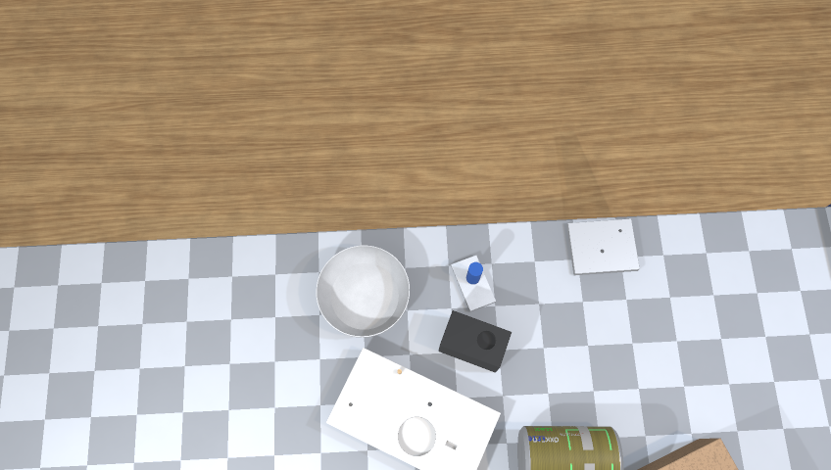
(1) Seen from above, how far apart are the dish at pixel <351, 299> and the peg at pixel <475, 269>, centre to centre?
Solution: 5.6 inches
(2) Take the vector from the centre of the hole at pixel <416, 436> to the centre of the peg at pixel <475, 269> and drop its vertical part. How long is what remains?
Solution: 8.3 inches
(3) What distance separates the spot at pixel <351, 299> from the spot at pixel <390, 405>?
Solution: 5.8 inches
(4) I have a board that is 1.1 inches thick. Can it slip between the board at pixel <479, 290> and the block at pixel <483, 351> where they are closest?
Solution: No
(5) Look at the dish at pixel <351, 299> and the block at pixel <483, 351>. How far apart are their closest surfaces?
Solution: 2.2 inches
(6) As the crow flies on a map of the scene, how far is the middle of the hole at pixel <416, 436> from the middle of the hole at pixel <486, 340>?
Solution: 5.5 inches
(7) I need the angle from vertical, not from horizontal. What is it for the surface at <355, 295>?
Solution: 90°
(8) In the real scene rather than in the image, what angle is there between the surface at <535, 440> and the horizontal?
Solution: 35°
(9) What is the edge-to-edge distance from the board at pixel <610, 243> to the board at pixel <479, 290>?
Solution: 4.3 inches
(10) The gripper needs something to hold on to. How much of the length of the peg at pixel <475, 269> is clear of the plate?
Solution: 1.9 inches
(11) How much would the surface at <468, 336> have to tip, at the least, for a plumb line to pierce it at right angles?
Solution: 0°
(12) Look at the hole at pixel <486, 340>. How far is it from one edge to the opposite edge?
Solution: 0.9 inches
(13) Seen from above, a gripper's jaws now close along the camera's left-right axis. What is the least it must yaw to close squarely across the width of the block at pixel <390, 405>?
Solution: 64°
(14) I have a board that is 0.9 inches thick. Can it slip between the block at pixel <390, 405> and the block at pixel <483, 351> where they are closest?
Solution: Yes
